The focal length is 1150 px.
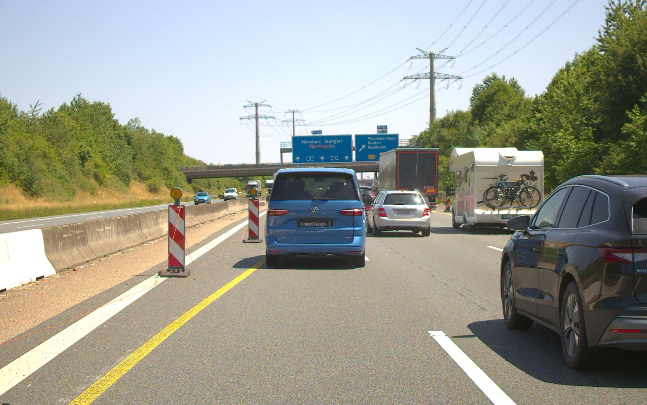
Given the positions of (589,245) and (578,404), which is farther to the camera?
(589,245)

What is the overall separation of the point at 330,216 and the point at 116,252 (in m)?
6.49

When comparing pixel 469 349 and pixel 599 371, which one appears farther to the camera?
pixel 469 349

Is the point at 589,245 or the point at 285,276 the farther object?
the point at 285,276

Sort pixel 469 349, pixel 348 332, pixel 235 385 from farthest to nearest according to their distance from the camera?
pixel 348 332, pixel 469 349, pixel 235 385

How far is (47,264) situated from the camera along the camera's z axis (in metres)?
19.1

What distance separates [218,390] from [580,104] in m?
72.3

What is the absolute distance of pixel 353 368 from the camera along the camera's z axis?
31.5 feet

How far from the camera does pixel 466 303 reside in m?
15.1

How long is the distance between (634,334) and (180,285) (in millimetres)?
10082

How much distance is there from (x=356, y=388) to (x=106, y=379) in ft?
6.59

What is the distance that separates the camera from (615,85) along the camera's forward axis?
226ft

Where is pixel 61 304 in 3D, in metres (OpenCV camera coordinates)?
(-3.28, 1.33, 14.61)

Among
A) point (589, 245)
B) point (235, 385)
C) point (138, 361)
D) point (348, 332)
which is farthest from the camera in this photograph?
point (348, 332)

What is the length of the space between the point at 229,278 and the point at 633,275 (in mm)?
11186

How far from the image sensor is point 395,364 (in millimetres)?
9895

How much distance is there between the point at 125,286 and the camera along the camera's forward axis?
17259 mm

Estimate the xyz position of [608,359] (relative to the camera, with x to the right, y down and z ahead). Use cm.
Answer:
(222, 124, 894)

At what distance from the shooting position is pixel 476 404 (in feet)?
26.4

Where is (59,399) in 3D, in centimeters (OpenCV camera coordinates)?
(-185, 141, 818)

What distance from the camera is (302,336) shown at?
11.6 m

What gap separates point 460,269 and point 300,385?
1255 centimetres

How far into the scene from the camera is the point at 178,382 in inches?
351
